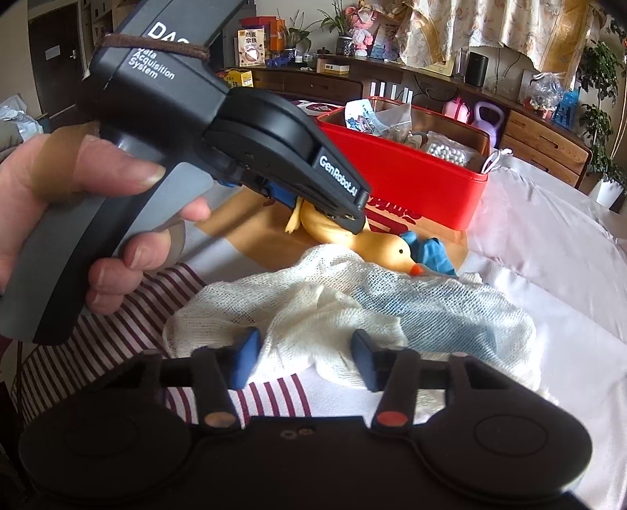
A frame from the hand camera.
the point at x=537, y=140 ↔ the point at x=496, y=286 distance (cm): 145
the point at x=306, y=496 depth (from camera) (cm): 4
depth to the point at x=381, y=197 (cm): 28
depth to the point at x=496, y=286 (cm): 19
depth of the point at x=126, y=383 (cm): 7
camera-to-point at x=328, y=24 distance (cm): 146
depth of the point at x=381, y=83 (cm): 147
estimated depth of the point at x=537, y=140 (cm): 102
